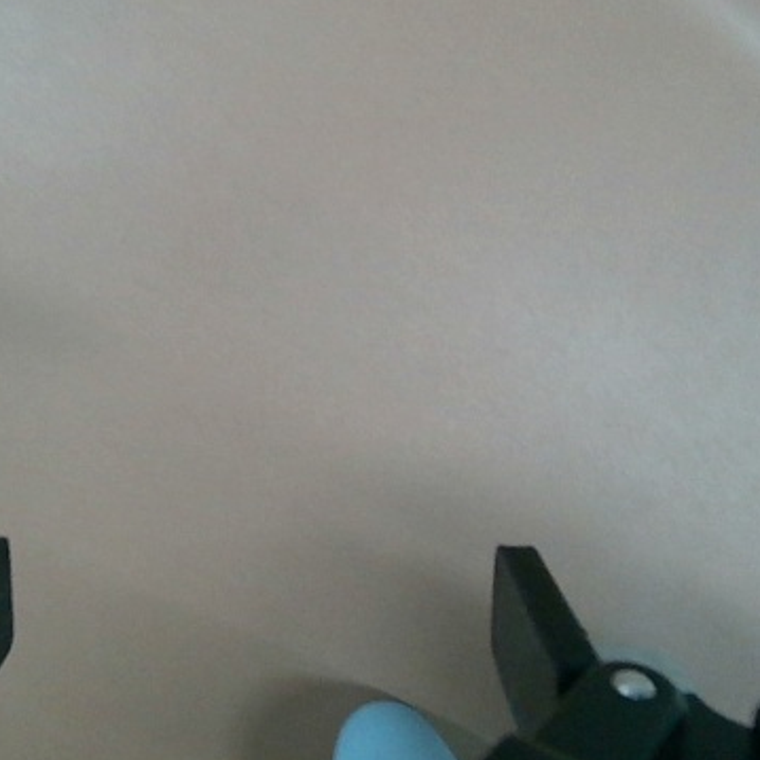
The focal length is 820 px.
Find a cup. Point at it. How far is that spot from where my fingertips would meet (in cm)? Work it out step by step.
Where the fingertips would meet: pixel (253, 590), depth ≈ 16.4 cm
Cup: pixel (394, 748), depth ≈ 40.4 cm
Forward = object depth - fingertip depth = 40.4 - 16.4 = 24.0 cm
Right of the fingertips ≈ 5.5 cm
Down from the fingertips ≈ 17.0 cm
Total distance = sqrt(forward^2 + right^2 + down^2) = sqrt(24.0^2 + 5.5^2 + 17.0^2) = 29.9 cm
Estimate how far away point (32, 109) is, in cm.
44.4
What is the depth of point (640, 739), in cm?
9.6
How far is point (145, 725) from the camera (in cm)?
45.5
